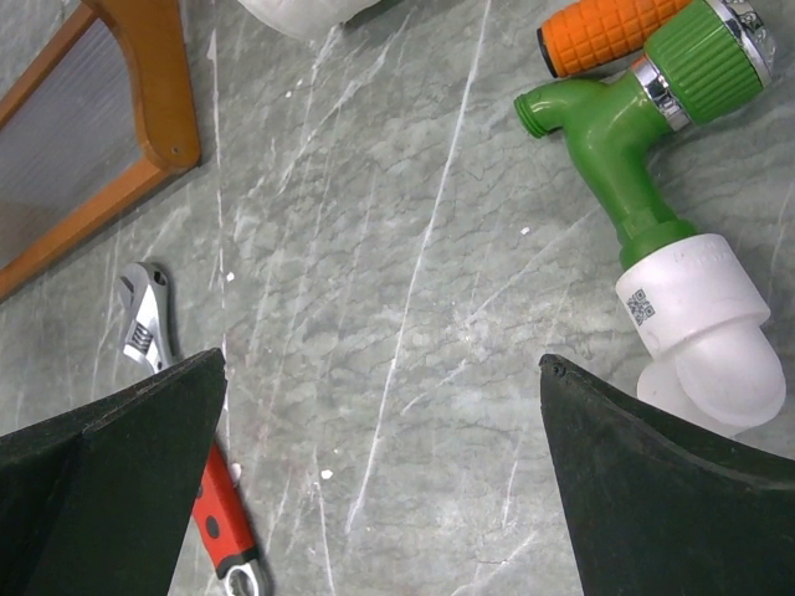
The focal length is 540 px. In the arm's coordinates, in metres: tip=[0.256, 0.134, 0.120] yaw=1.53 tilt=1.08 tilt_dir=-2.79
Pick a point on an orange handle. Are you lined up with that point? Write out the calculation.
Orange handle: at (599, 30)
Spot straight below the gripper: (533, 353)
Error right in the picture ~ 0.040 m
Error up in the picture ~ 0.123 m
Picture right, in the arm's axes = (cos(yaw), sin(yaw)) = (cos(1.53), sin(1.53)) = (0.041, 0.999)
Picture up, in the arm's axes = (-sin(yaw), cos(yaw)) = (-0.999, 0.041)
Move = error right * picture right + error up * picture up = 0.040 * (0.041, 0.999) + 0.123 * (-0.999, 0.041) = (-0.121, 0.045) m
Goal = tip + move = (0.256, 0.134) + (-0.121, 0.045) = (0.135, 0.179) m
Distance to move = sqrt((-0.121)**2 + 0.045**2) = 0.129 m
Lined up (within 0.02 m)? 0.129 >= 0.02, so no
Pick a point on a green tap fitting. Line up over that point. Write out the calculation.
Green tap fitting: at (697, 75)
Spot straight below the gripper: (533, 353)
Error right in the picture ~ 0.073 m
Error up in the picture ~ 0.092 m
Picture right, in the arm's axes = (cos(yaw), sin(yaw)) = (cos(1.53), sin(1.53)) = (0.041, 0.999)
Picture up, in the arm's axes = (-sin(yaw), cos(yaw)) = (-0.999, 0.041)
Move = error right * picture right + error up * picture up = 0.073 * (0.041, 0.999) + 0.092 * (-0.999, 0.041) = (-0.089, 0.077) m
Goal = tip + move = (0.256, 0.134) + (-0.089, 0.077) = (0.167, 0.211) m
Distance to move = sqrt((-0.089)**2 + 0.077**2) = 0.118 m
Lined up before the move (within 0.02 m)? 0.118 >= 0.02, so no
